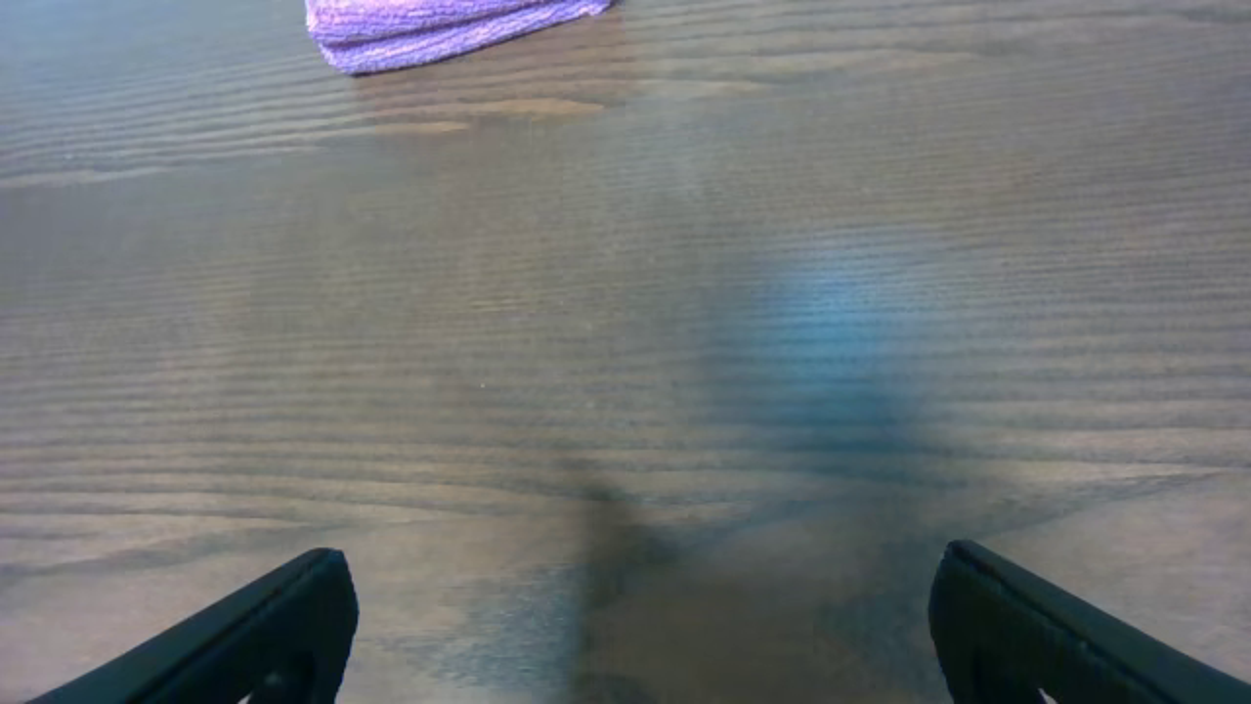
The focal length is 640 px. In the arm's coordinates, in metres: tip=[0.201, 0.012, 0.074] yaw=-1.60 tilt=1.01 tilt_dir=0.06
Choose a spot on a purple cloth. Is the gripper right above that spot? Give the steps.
Purple cloth: pixel (380, 36)
Spot straight below the gripper: (670, 645)
Error right in the image ~ -0.130 m
Error up in the image ~ 0.265 m
Image right, in the arm's axes = (cos(yaw), sin(yaw)) = (cos(-1.60), sin(-1.60)) = (-0.029, -1.000)
Image up, in the arm's axes = (-sin(yaw), cos(yaw)) = (1.000, -0.029)
Move = error right * image right + error up * image up = -0.130 * (-0.029, -1.000) + 0.265 * (1.000, -0.029) = (0.269, 0.122) m
New position = tip + move = (0.201, 0.012) + (0.269, 0.122) = (0.470, 0.134) m
Length of the move = sqrt(0.269**2 + 0.122**2) = 0.295 m
Lined up (within 0.02 m)? 0.295 >= 0.02, so no
